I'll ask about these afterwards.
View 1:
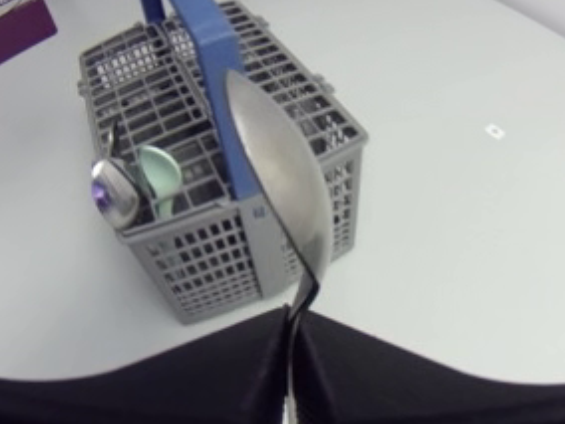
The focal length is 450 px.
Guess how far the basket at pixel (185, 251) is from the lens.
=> 9.9 in
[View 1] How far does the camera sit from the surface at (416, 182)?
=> 15.0 in
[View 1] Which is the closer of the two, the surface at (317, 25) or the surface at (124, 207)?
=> the surface at (124, 207)
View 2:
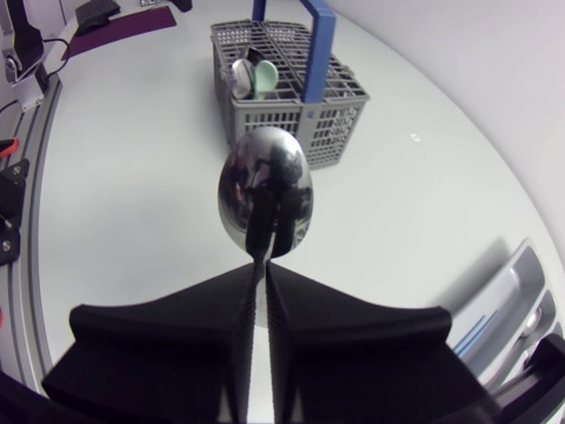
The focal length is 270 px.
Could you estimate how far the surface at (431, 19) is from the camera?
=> 19.2 in
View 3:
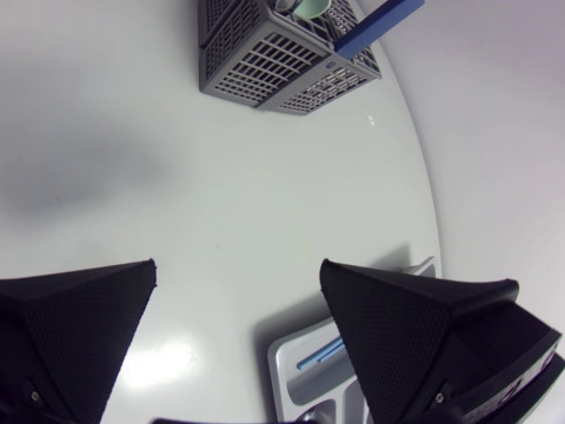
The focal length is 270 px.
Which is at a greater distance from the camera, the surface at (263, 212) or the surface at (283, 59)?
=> the surface at (263, 212)
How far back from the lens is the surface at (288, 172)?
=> 11.6 in
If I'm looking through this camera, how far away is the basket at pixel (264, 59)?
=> 7.7 in
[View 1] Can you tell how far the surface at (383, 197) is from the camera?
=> 14.7 in
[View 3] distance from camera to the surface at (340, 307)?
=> 3.5 in
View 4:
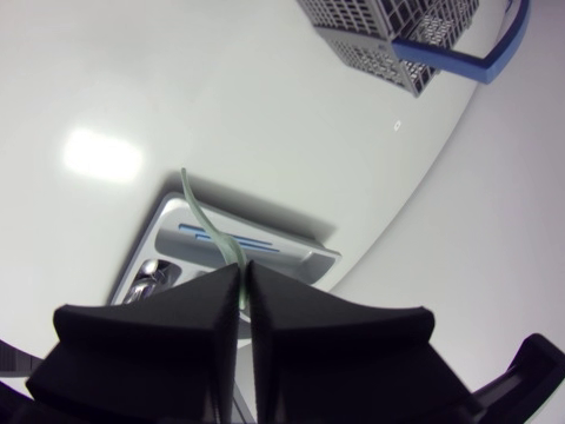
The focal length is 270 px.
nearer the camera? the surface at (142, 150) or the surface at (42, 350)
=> the surface at (142, 150)
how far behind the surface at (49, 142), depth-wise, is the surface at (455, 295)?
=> 13.9 in
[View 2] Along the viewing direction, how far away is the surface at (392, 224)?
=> 12.9 in
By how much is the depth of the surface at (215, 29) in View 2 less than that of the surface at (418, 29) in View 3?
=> 9.4 in
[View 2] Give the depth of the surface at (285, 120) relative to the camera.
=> 9.8 in
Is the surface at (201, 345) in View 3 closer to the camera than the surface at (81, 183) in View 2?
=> yes
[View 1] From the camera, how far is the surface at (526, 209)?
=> 13.8 in
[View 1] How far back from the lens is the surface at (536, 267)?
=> 12.5 in
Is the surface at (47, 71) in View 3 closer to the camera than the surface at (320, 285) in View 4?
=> yes
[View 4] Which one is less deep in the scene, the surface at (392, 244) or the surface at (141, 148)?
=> the surface at (141, 148)
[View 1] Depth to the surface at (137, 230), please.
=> 8.9 in
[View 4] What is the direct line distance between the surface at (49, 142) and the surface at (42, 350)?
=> 19.3 in
